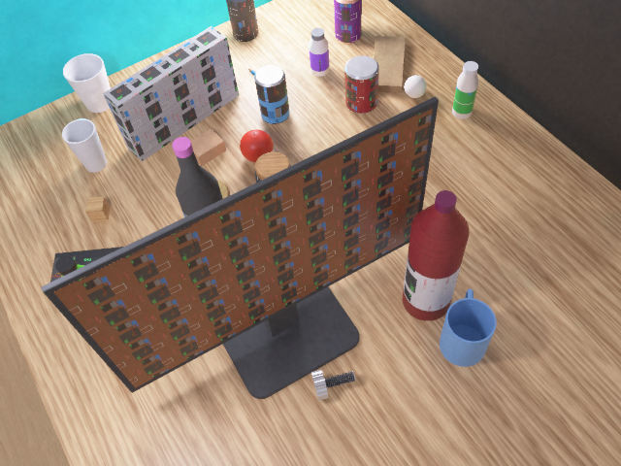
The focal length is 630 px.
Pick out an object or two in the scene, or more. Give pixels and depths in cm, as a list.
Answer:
- monitor (257, 265): 90.1 cm
- box (208, 147): 135.5 cm
- block (97, 209): 127.2 cm
- bottle (434, 258): 95.6 cm

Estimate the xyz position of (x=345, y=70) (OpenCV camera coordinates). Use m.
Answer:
(0.076, -0.349, 1.351)

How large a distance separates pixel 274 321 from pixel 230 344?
10.0cm

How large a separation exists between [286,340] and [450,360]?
28.8 cm

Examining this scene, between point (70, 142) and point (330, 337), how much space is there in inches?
26.22

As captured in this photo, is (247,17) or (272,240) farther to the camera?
(247,17)

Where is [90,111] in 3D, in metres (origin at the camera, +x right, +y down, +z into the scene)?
(-0.517, -0.287, 1.480)

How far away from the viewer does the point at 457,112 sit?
4.548 feet

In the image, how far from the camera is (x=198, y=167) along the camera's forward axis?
3.436 feet

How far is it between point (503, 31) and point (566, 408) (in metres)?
0.802

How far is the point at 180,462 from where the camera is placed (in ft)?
3.358

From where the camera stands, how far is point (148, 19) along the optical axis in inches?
59.33

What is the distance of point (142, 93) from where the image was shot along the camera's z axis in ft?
4.163

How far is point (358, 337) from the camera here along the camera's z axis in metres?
1.115

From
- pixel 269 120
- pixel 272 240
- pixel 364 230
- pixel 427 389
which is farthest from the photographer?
pixel 269 120

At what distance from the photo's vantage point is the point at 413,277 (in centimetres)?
103.5

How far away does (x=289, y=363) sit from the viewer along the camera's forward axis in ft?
3.593

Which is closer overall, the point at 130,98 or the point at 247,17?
the point at 130,98
